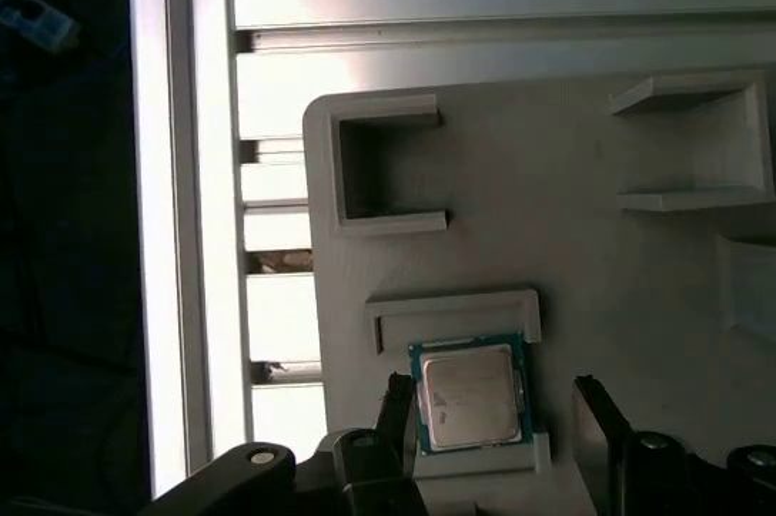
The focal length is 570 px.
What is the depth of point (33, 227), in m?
1.008
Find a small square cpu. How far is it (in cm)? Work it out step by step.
Location: (474, 401)
Endpoints: (465, 339), (477, 448)
Apparent size = √((477 − 465)² + (448 − 339)²) = 110 px
Real size ≈ 3.6 cm
Distance from the camera = focal length × real size / apparent size = 570 × 3.6 / 110 = 18.7 cm
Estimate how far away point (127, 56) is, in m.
1.027
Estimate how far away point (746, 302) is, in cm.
18.5
